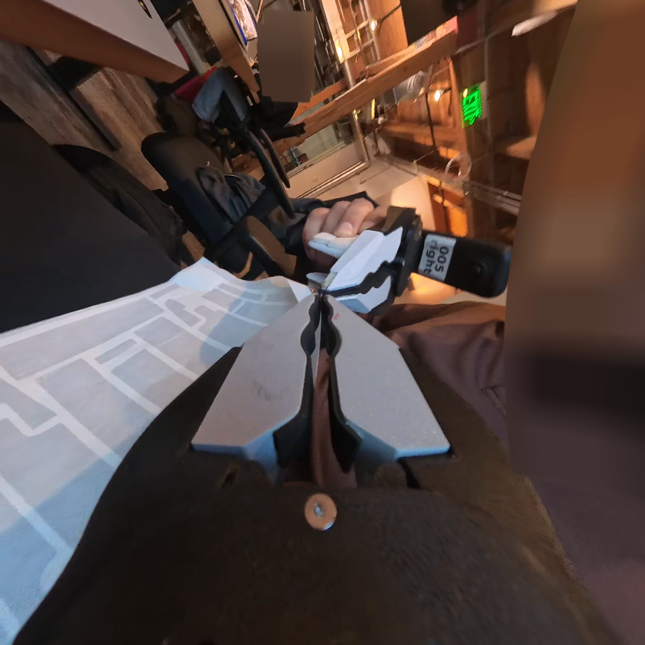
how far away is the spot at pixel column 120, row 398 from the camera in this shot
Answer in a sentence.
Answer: From the viewpoint of this photo, the spot at pixel column 120, row 398 is 14.6 centimeters away.
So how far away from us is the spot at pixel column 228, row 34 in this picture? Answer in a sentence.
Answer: The spot at pixel column 228, row 34 sits 38.9 centimeters from the camera.
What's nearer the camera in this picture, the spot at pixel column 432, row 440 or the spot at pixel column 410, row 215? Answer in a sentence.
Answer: Of the spot at pixel column 410, row 215 and the spot at pixel column 432, row 440, the one nearer the lens is the spot at pixel column 432, row 440.
